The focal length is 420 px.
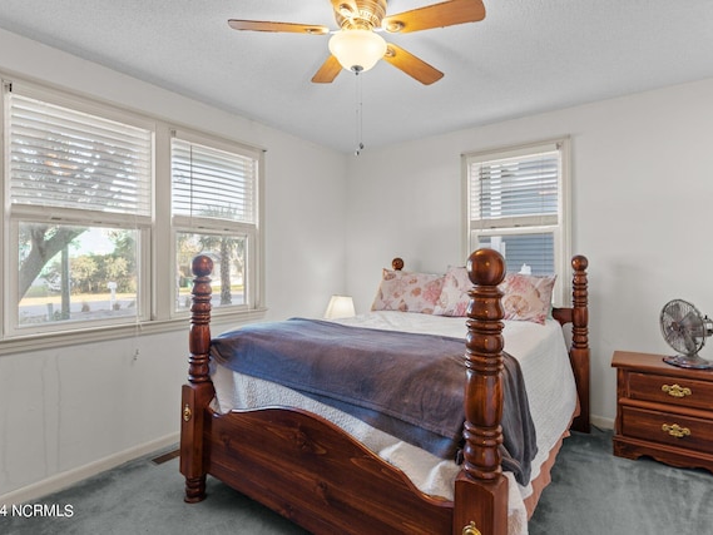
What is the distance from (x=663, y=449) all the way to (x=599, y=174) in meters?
1.85

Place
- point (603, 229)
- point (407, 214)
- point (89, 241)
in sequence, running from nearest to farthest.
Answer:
point (89, 241), point (603, 229), point (407, 214)

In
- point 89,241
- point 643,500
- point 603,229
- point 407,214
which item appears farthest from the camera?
point 407,214

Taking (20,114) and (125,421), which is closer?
(20,114)

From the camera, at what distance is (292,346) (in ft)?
6.22

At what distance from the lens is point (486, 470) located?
4.20 feet

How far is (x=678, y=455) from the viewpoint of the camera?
2.36 m

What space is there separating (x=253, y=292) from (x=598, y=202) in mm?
2749

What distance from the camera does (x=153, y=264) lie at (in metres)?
2.79

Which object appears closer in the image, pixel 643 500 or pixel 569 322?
pixel 643 500

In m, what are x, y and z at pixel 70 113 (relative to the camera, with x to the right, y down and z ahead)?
(-1.63, -0.88, 2.41)

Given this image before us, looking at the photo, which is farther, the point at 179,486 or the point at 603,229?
the point at 603,229

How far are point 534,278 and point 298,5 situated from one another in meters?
2.23

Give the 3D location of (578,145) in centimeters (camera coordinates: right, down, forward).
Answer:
(167, -92, 312)

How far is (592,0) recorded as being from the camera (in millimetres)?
1875

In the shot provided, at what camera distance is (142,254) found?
108 inches

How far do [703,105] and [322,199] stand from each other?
9.87 ft

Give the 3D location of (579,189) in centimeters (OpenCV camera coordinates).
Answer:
(168, -59, 311)

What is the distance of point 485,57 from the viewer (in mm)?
2371

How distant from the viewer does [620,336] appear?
2941mm

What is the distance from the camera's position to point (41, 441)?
2270mm

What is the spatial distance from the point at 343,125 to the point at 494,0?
181 centimetres

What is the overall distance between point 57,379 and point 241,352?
3.77ft
